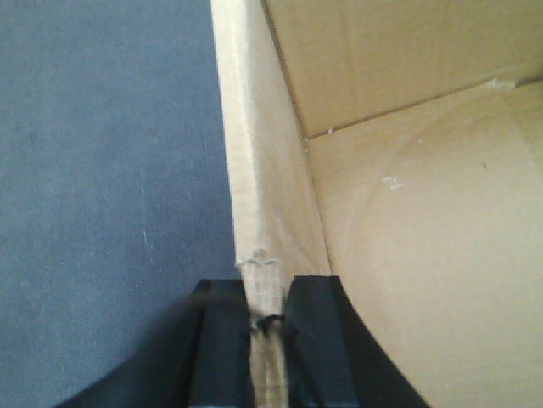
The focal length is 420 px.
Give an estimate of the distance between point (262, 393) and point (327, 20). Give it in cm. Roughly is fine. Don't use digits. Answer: twenty-one centimetres
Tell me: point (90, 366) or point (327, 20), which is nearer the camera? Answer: point (327, 20)
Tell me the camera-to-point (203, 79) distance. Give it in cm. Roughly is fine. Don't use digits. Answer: forty-three centimetres
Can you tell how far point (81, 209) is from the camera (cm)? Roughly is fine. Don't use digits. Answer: forty-two centimetres
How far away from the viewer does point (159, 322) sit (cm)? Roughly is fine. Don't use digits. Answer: thirty-six centimetres
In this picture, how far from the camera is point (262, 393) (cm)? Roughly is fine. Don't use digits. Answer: nine centimetres
